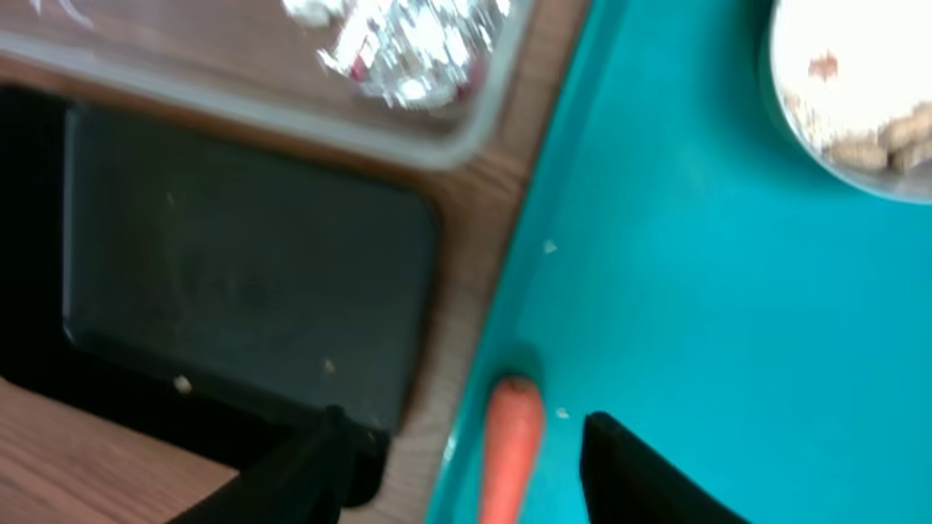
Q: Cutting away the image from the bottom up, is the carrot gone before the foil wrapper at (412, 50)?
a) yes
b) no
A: a
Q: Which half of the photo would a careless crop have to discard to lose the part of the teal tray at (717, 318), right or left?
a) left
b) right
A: b
